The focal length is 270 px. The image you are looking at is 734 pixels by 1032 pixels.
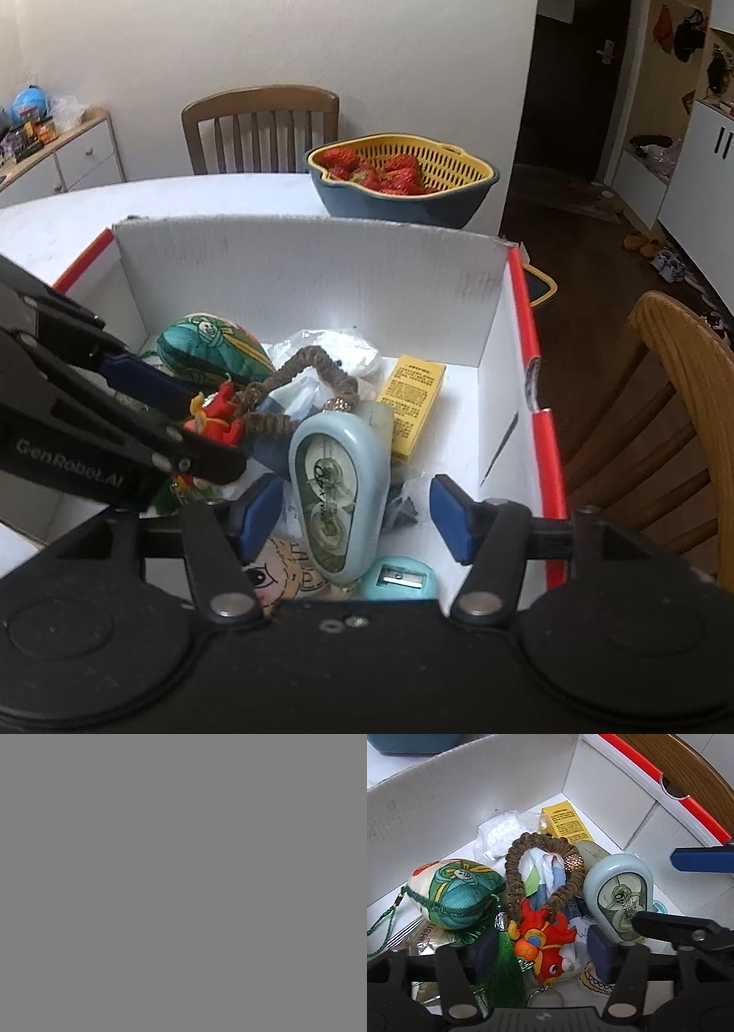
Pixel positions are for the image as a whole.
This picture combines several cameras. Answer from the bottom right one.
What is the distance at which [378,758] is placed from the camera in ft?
0.951

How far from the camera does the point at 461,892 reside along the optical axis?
0.147 metres

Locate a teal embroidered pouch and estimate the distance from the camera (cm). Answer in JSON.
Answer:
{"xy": [453, 891], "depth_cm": 14.6}

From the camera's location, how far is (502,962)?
0.537 feet

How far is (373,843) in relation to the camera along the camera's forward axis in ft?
0.539

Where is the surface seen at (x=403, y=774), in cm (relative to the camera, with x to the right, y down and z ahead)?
(-9.4, -6.9, 14.6)

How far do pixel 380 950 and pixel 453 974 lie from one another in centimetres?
15.9

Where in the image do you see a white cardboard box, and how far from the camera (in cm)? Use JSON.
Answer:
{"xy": [459, 795], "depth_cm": 19.9}

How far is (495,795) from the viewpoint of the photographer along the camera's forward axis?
232 millimetres

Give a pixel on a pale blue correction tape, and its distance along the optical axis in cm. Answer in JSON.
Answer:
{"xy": [620, 897], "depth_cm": 19.1}

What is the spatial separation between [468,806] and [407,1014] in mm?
192

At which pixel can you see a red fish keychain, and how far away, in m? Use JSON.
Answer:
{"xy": [543, 944], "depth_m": 0.164}

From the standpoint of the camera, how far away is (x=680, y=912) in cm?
26.9

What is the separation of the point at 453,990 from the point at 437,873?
102mm

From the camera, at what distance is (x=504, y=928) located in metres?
0.171

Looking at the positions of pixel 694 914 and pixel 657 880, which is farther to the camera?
pixel 657 880

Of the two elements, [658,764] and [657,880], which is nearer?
[657,880]

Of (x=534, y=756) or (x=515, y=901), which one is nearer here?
(x=515, y=901)

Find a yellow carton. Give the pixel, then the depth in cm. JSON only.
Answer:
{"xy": [566, 824], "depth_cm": 24.9}

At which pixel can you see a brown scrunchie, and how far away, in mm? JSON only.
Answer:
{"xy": [541, 874], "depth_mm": 194}

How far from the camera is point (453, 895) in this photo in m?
0.145

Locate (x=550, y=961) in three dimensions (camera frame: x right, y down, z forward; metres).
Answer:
(0.000, 0.049, 0.166)

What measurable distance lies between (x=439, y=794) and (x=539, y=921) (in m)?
0.118
